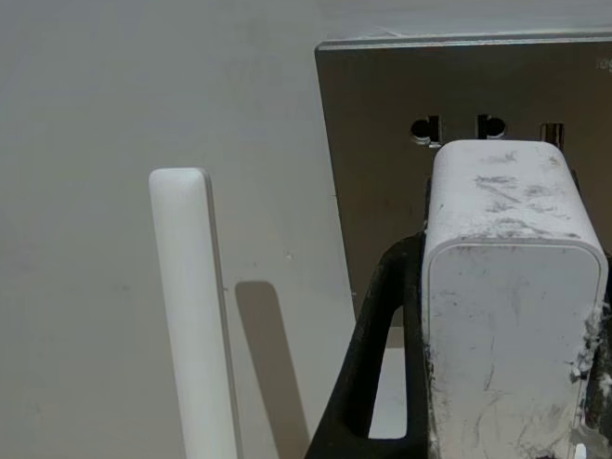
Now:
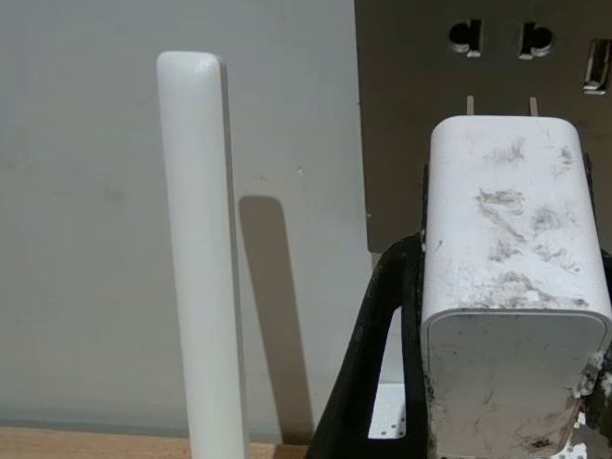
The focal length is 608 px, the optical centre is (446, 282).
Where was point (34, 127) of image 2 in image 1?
[47, 234]
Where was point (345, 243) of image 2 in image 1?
[335, 316]
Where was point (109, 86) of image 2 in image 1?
[112, 194]
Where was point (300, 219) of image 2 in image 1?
[292, 300]
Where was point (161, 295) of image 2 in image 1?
[168, 377]
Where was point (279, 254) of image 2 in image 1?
[276, 332]
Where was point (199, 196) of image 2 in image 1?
[191, 294]
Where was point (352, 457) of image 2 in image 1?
on the gripper
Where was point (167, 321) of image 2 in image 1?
[176, 401]
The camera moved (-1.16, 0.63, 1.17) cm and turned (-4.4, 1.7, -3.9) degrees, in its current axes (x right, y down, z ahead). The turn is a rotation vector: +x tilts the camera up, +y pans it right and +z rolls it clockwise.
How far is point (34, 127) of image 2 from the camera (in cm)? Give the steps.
Match in image 1: (47, 234)
Lens distortion: small
Corrected for the turn = (47, 234) rotated by (4.4, -1.7, 3.9) degrees = (22, 157)
Disparity in y = 157 - 127 = 30 px
Pixels from centre = 157 - 282 = -125 px
Depth = (focal length × move down - pixels from centre × move ahead) / disparity = (608 × 0.63 - (-125) × 1.17) / 30 = (383.04 - (-146.25)) / 30 = 529.29 / 30 = 17.6 cm
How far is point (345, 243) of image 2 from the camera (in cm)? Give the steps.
Match in image 1: (335, 316)
Lens distortion: small
Corrected for the turn = (335, 316) rotated by (4.4, -1.7, 3.9) degrees = (316, 261)
Disparity in x = 316 - 345 = -29 px
Pixels from centre = 316 - 446 = -130 px
Depth = (focal length × move right - pixels from centre × move ahead) / disparity = (608 × (-1.16) - (-130) × 1.17) / (-29) = (-705.28 - (-152.1)) / (-29) = -553.18 / (-29) = 19.1 cm
